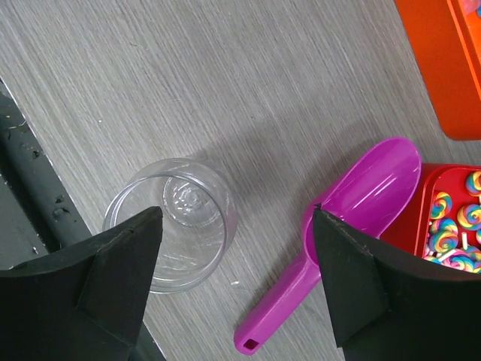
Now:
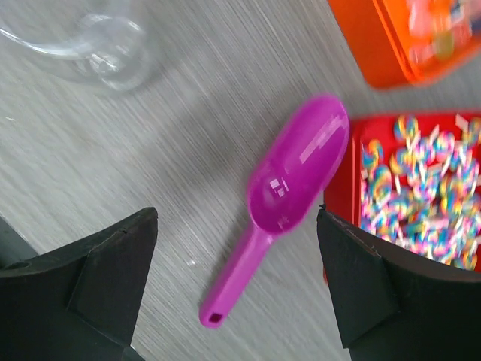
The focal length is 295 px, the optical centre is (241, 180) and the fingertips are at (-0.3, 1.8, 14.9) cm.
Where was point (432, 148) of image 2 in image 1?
out of view
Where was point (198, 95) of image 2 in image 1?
[268, 119]
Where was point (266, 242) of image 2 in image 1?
[316, 276]
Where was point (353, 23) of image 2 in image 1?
[435, 69]
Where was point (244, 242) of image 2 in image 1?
[291, 271]
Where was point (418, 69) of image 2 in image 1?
out of view
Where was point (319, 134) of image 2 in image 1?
[387, 176]
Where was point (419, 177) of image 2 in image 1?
out of view
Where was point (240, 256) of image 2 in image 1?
[288, 286]
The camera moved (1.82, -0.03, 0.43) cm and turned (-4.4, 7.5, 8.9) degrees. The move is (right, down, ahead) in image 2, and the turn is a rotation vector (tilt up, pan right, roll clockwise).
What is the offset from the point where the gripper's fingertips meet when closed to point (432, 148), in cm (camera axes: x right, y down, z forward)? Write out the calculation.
Same point in image 1: out of view, so can't triangulate
Depth ≈ 30.4 cm
Right of the camera ≈ 19.9 cm
Down from the camera ≈ -3.3 cm
Offset = (right, down, depth) - fingertips = (19.9, -3.3, 30.4) - (-0.3, 1.8, 14.9) = (20.2, -5.1, 15.5) cm
Is that point where the fingertips would close? no
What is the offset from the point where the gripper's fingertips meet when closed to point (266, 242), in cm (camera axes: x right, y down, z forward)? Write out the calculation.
Same point in image 1: (316, 276)
Lens distortion: small
With the camera's turn undone = (316, 276) rotated by (4.4, -7.5, -8.9) degrees = (287, 240)
Disparity in x = 287 - 266 = 21 px
Pixels from centre = 287 - 241 = 46 px
Depth = (focal length * move right - pixels from centre * move ahead) / disparity = (295 * 1.82 - 46 * 0.43) / 21 = (536.9 - 19.78) / 21 = 517.12 / 21 = 24.6 cm
Right of the camera = (x - centre x) * depth / focal length = (266 - 241) * 24.6 / 295 = 2.1 cm
Down from the camera = (y - centre y) * depth / focal length = (242 - 180) * 24.6 / 295 = 5.2 cm
Offset = (right, down, depth) - fingertips = (2.1, 5.2, 24.6) - (-0.3, 1.8, 14.9) = (2.4, 3.4, 9.7) cm
Is that point where the fingertips would close? no
